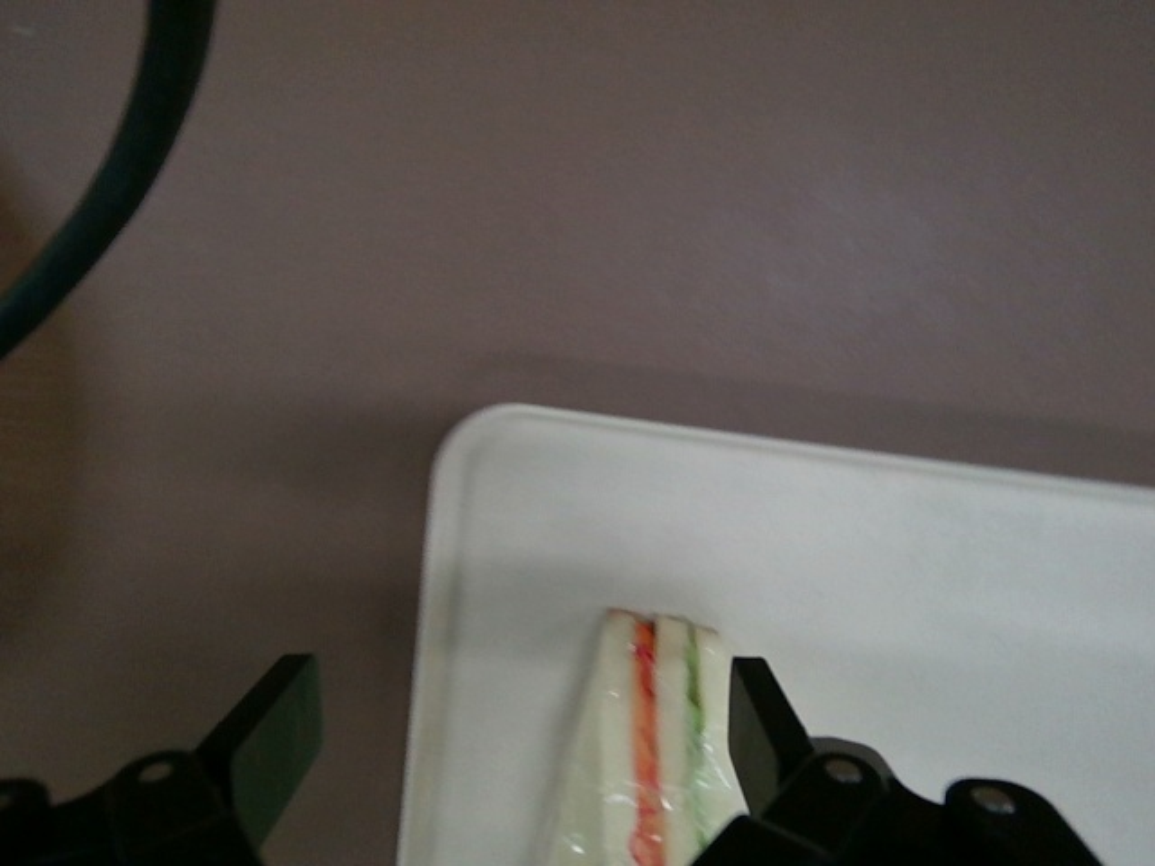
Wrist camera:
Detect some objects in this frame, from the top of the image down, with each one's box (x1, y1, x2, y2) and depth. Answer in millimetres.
white tray: [399, 406, 1155, 866]; 273 mm
wrapped sandwich: [545, 610, 745, 866]; 236 mm

